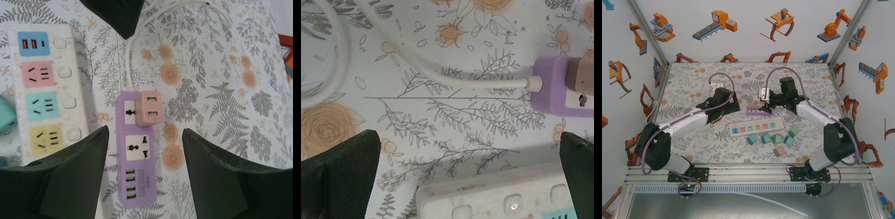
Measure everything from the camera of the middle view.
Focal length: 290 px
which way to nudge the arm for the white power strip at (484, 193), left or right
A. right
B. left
A. right

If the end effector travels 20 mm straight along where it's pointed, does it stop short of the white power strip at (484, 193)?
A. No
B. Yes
A. No

